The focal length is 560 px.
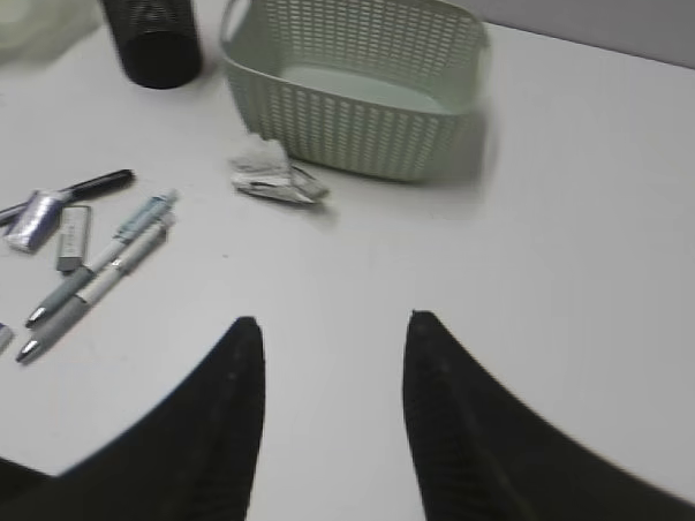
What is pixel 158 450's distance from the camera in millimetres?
73

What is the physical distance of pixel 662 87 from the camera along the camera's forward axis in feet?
1.890

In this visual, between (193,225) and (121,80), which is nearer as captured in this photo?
(193,225)

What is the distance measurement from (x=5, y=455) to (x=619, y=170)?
51.2cm

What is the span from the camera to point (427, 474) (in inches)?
4.07

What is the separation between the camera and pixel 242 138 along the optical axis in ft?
1.609

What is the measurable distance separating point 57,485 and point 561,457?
5.9 cm

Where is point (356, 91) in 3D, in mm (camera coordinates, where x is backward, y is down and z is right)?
(-532, -160, 9)

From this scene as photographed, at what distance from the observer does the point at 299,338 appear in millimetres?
390

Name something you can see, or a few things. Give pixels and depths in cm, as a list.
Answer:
- paper [274,175]: 44.9 cm

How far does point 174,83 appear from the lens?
0.517 meters

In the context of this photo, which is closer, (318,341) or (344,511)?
(344,511)

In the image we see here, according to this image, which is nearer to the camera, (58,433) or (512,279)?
(58,433)

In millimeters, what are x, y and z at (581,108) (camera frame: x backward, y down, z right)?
(-549, -147, 227)

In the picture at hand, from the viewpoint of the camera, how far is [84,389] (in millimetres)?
360

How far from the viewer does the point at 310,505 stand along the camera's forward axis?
334 millimetres

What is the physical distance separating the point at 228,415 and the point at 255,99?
1.239ft

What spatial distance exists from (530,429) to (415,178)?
400 mm
